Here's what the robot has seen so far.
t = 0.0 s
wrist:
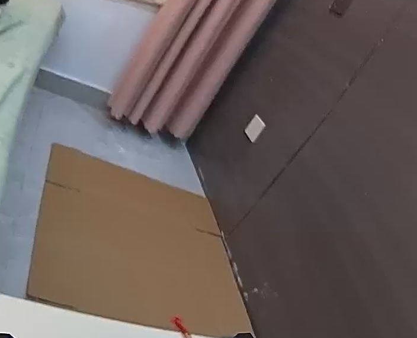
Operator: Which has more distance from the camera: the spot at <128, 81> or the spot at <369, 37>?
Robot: The spot at <128, 81>
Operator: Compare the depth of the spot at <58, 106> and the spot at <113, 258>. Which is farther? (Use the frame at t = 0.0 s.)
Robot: The spot at <58, 106>
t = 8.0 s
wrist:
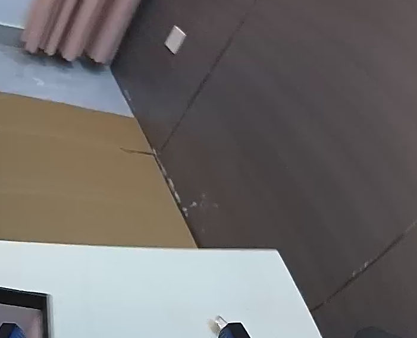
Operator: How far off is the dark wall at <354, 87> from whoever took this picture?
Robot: Approximately 0.752 m
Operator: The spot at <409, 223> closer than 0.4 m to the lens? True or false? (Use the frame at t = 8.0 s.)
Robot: False
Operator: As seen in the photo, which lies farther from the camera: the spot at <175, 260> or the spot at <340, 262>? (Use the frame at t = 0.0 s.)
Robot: The spot at <175, 260>
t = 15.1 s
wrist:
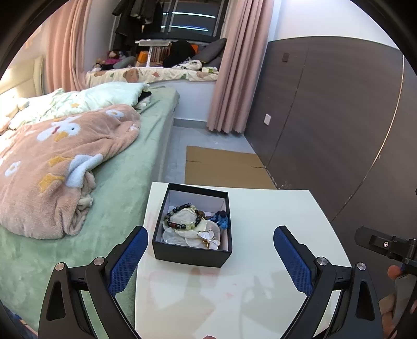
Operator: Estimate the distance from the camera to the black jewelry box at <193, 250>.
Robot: Approximately 0.188 m
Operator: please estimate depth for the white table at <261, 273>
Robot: Approximately 0.223 m
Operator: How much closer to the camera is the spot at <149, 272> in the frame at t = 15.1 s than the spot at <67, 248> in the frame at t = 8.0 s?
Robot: 0.063 m
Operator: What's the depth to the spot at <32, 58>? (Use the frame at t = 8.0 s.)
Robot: Approximately 1.408 m
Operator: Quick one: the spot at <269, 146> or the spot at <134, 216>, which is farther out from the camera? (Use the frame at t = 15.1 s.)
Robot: The spot at <269, 146>
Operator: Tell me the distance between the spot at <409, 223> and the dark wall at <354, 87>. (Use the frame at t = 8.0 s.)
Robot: Approximately 0.306 m
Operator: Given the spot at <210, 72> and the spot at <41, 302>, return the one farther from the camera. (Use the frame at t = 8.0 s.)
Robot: The spot at <210, 72>
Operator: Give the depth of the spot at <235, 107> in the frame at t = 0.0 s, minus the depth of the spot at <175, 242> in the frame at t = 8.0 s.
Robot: 0.580 m
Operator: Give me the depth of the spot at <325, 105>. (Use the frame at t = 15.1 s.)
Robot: Approximately 0.649 m
